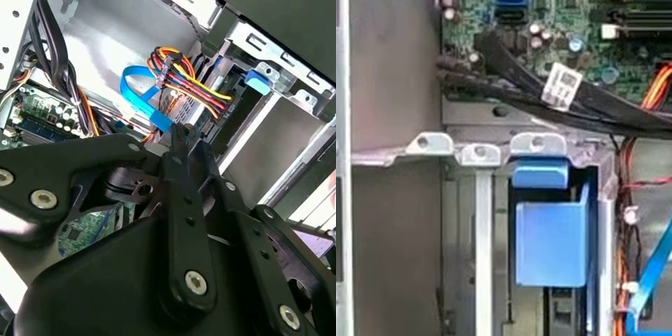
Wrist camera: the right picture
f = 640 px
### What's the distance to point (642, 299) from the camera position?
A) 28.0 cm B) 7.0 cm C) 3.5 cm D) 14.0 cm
A) 28.0 cm

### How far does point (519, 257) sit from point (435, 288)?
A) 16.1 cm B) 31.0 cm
A) 16.1 cm

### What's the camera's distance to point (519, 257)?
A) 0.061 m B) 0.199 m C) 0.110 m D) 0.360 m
B) 0.199 m

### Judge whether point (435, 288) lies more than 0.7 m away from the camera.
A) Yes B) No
B) No

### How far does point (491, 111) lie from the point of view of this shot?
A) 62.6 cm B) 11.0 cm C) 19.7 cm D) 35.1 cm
D) 35.1 cm

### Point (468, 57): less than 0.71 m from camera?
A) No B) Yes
B) Yes

